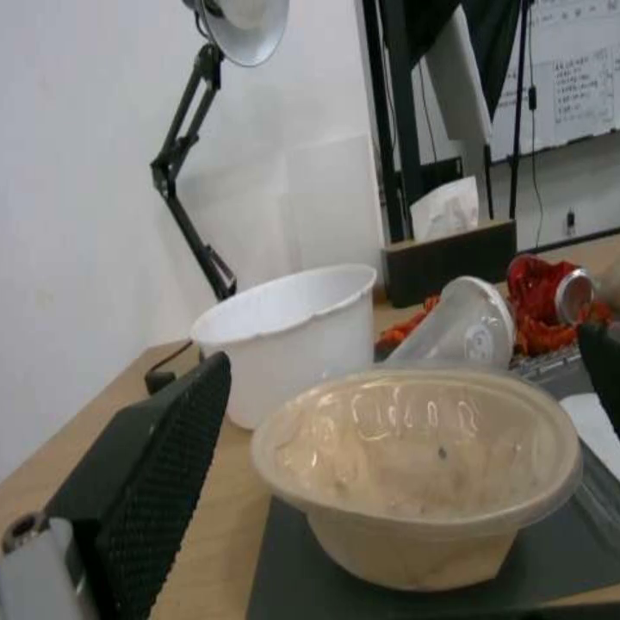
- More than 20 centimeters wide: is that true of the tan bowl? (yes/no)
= No
